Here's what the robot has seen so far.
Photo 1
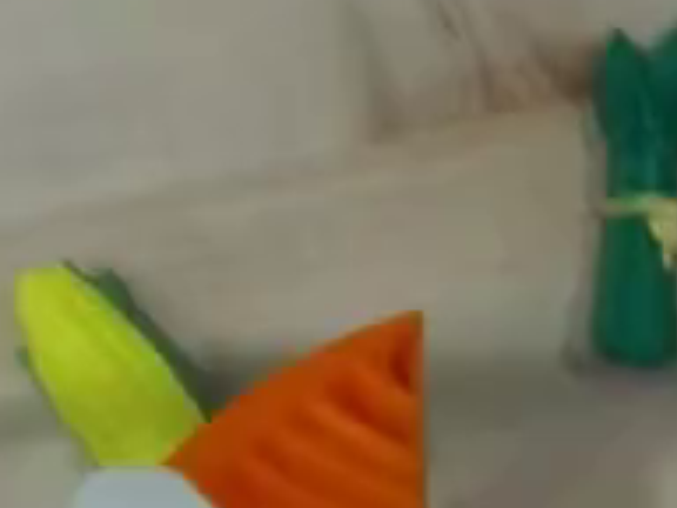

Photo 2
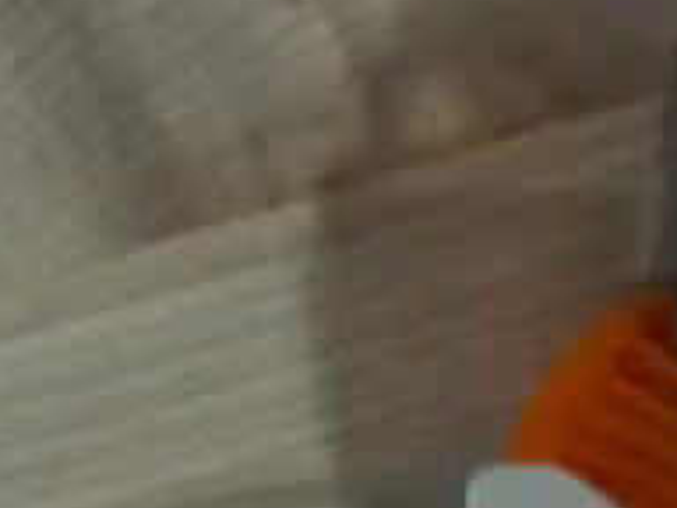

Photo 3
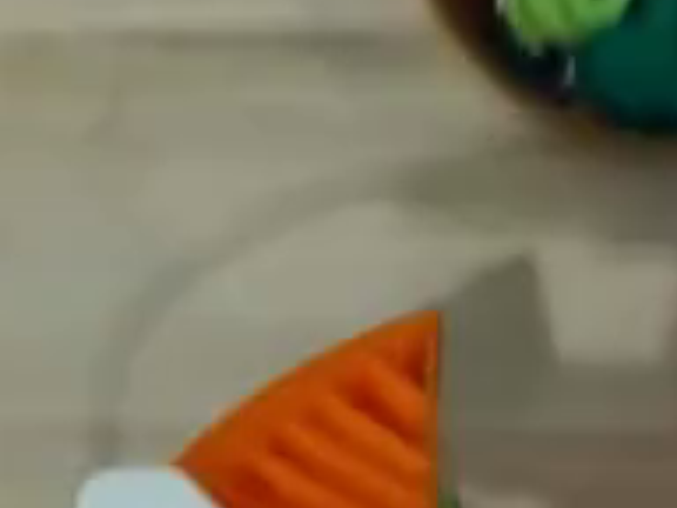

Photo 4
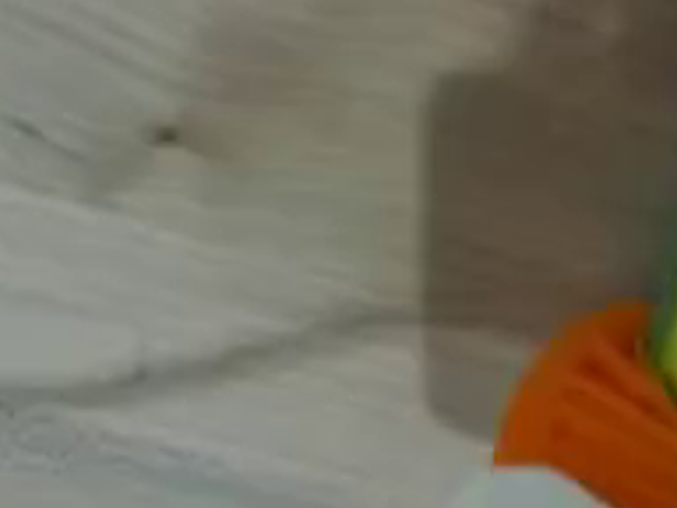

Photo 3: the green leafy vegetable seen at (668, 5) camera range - 37.3 centimetres
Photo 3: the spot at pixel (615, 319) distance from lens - 42.4 centimetres
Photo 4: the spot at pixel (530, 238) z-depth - 18.8 centimetres
